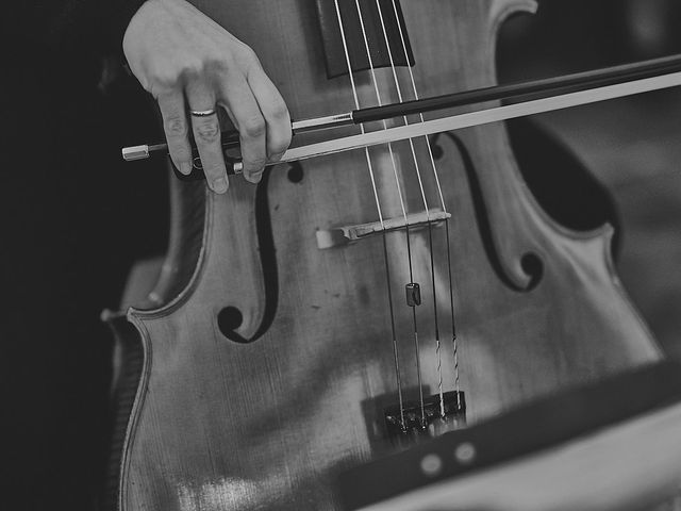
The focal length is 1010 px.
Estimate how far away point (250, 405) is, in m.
0.681
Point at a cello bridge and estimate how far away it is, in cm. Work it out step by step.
Location: (378, 228)
Endpoints: (317, 240), (450, 214)
Size in pixels = sqrt((450 - 317)^2 + (240 - 214)^2) = 136 px
True size ≈ 9.5 cm
Distance from the camera = focal length * true size / size in pixels = 1010 * 9.5 / 136 = 70.6 cm
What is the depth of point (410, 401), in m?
0.706
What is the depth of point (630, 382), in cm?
49.2
